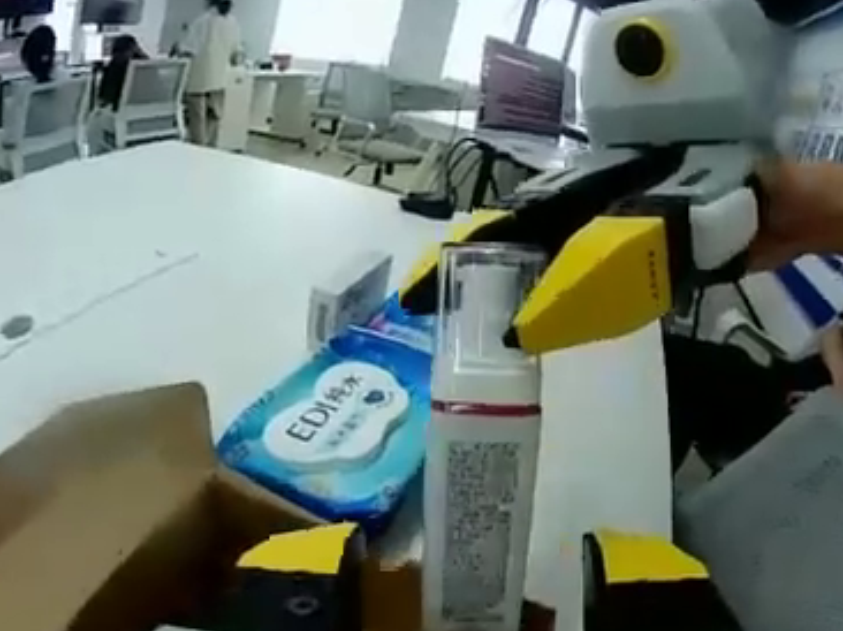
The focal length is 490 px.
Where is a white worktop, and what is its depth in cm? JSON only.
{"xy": [63, 295], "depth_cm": 37.7}
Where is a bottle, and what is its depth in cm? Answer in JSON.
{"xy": [477, 457], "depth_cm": 11.0}
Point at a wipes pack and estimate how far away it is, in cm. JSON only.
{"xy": [323, 427], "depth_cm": 28.3}
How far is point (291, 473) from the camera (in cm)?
24.8
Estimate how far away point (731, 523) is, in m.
0.288
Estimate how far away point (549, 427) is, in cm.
40.0
